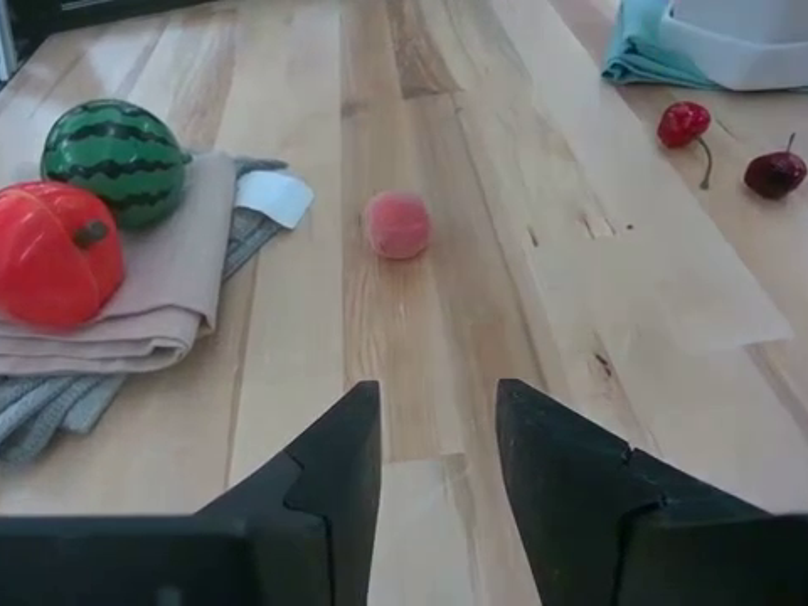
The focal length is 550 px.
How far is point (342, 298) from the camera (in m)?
0.26
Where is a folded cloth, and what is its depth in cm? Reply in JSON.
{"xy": [15, 386], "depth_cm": 22.2}
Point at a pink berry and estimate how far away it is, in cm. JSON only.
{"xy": [398, 223], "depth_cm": 25.0}
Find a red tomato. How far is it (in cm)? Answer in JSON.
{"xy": [39, 253], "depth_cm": 20.3}
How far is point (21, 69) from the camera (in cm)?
52.9
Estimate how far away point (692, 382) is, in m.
0.20
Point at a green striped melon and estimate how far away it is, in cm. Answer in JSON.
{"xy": [116, 159], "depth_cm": 23.6}
